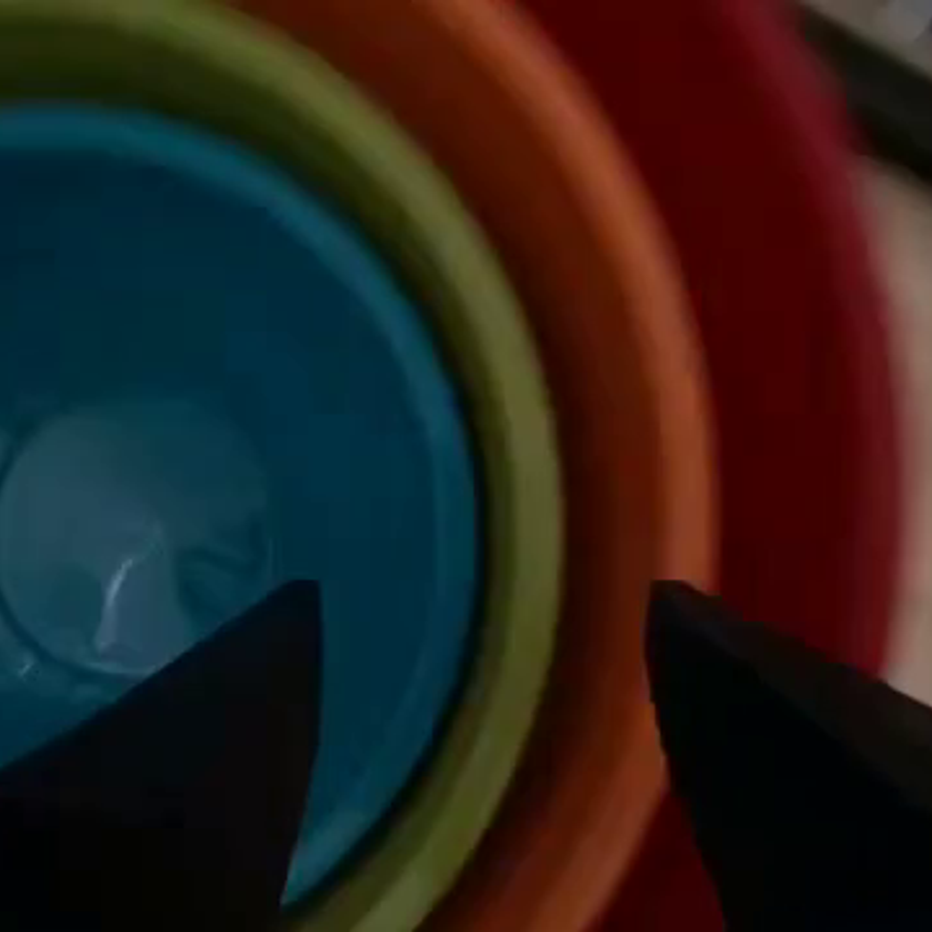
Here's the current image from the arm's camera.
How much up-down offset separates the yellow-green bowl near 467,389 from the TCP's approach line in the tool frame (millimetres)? up 18
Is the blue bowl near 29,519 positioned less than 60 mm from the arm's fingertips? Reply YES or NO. NO
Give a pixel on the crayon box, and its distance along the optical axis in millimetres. no crayon box visible
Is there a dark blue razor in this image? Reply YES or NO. NO
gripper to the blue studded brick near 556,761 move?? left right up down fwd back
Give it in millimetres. can't see any blue studded brick
